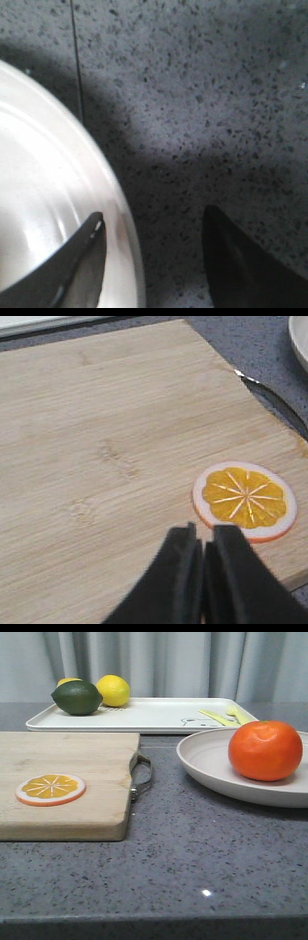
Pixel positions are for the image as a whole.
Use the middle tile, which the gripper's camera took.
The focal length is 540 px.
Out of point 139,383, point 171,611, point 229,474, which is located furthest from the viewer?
point 139,383

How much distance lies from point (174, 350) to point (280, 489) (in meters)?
0.15

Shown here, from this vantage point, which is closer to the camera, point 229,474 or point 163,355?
point 229,474

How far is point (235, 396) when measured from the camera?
369 mm

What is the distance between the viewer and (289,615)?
8.2cm

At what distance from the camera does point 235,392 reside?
373 millimetres

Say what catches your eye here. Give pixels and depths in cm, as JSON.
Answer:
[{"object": "board", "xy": [18, 482], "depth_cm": 30.4}]

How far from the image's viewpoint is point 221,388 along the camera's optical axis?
1.228ft

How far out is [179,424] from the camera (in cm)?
34.5

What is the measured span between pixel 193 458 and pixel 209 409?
49 mm

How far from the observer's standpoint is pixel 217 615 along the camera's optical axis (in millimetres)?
104

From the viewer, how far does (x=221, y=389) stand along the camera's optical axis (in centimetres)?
37.3

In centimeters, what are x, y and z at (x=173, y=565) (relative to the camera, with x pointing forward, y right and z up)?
(10.3, 0.4, -1.8)

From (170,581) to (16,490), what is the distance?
21.8 cm

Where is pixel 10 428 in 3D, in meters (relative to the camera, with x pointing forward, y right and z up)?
(0.334, -0.086, 0.025)

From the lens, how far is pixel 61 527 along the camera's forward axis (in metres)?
0.28

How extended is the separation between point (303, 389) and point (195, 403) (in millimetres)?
102
